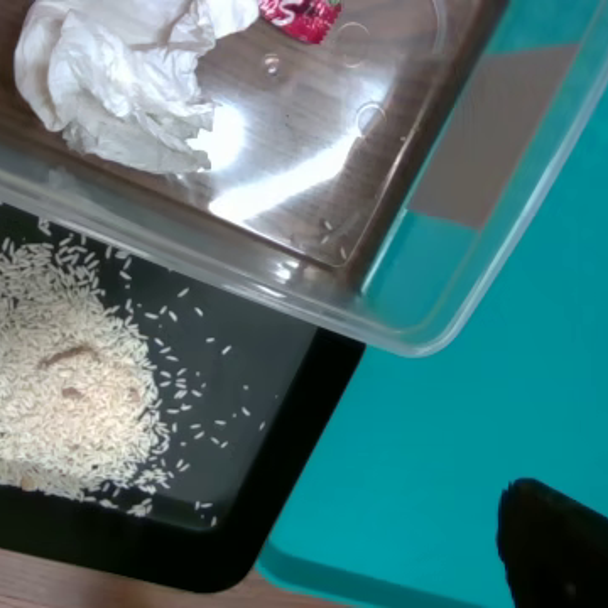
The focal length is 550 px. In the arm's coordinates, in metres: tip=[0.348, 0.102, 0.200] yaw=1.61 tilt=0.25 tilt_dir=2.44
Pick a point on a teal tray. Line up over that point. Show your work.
Teal tray: pixel (593, 389)
Where the gripper would land: (172, 266)
Gap right in the picture ≈ 0.276 m
Gap up in the picture ≈ -0.089 m
Picture right, in the arm's axes = (cos(yaw), sin(yaw)) = (cos(1.61), sin(1.61)) = (-0.039, 0.999)
Picture up, in the arm's axes = (-sin(yaw), cos(yaw)) = (-0.999, -0.039)
Move = gap right × picture right + gap up × picture up = 0.276 × (-0.039, 0.999) + (-0.089) × (-0.999, -0.039) = (0.078, 0.279) m
New position = tip + move = (0.348, 0.102) + (0.078, 0.279) = (0.426, 0.381) m
Length of the move = √(0.078² + 0.279²) = 0.290 m
Lined up already (within 0.02 m)? 0.290 ≥ 0.02, so no
